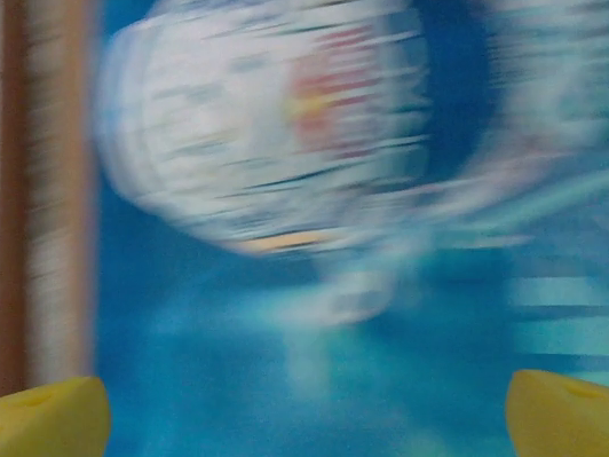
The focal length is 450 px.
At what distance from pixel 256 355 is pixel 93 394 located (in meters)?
0.091

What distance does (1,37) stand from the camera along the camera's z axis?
0.757ft

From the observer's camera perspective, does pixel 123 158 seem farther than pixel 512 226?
Yes

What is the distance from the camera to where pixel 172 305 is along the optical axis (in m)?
0.189

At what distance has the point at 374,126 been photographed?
6.56 inches

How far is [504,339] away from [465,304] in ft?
0.054

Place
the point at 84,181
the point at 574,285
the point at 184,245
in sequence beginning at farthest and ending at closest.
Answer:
1. the point at 84,181
2. the point at 184,245
3. the point at 574,285

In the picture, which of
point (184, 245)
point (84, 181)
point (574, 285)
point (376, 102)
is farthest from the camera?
point (84, 181)

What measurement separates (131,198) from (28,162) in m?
0.068

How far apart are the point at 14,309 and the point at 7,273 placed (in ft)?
0.060

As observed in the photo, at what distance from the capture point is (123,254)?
199 millimetres

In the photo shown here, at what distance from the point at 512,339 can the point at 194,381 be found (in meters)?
0.122

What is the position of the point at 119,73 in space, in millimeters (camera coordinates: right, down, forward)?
(-87, -73, 209)

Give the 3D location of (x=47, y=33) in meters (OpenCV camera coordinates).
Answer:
(-0.132, -0.100, 0.227)

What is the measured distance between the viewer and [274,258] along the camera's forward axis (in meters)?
0.175

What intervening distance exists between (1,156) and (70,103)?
0.043 m

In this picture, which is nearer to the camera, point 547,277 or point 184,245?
point 547,277

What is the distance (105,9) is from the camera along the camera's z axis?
215 mm

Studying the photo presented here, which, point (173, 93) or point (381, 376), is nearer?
point (381, 376)

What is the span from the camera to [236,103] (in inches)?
7.33

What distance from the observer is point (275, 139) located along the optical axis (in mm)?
179

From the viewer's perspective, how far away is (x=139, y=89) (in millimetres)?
204

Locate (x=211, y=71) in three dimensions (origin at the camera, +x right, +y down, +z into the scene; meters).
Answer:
(-0.040, -0.068, 0.192)
